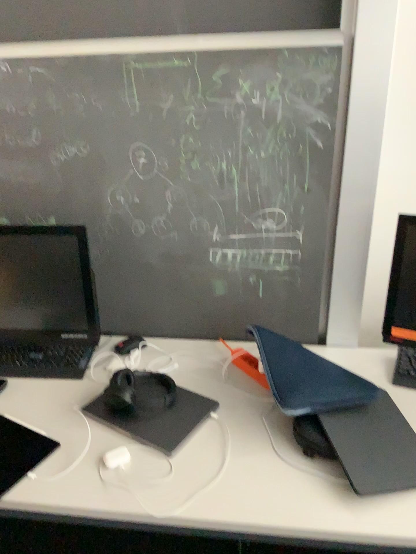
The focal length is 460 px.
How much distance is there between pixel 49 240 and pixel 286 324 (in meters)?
0.80

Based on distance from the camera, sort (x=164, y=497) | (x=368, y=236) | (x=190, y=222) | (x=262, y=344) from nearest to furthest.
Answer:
(x=164, y=497)
(x=262, y=344)
(x=190, y=222)
(x=368, y=236)

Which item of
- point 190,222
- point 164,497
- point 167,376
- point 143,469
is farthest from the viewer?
point 190,222

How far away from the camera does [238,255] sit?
1482 millimetres

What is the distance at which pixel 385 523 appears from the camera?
94 cm

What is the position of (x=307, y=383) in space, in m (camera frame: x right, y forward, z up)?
(0.25, 1.13, -0.27)

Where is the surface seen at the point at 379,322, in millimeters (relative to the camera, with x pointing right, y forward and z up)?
(640, 1725, -192)

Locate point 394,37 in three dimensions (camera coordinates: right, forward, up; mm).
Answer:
(563, 1394, 705)

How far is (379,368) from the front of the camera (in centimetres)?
139

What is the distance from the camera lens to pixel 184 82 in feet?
4.26

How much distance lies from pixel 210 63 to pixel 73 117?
0.43m

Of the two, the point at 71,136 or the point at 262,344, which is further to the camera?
the point at 71,136

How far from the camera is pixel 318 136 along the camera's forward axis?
131 centimetres

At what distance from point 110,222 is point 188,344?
48 centimetres

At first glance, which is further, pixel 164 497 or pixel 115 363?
pixel 115 363

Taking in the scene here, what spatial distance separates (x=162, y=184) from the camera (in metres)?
1.42

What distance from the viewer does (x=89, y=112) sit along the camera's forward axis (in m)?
1.37

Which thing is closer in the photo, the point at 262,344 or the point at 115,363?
the point at 262,344

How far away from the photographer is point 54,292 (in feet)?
4.57

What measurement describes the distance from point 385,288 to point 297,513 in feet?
3.14

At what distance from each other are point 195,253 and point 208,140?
14.1 inches

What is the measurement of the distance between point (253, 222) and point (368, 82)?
1.67 ft

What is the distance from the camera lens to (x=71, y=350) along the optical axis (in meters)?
1.48
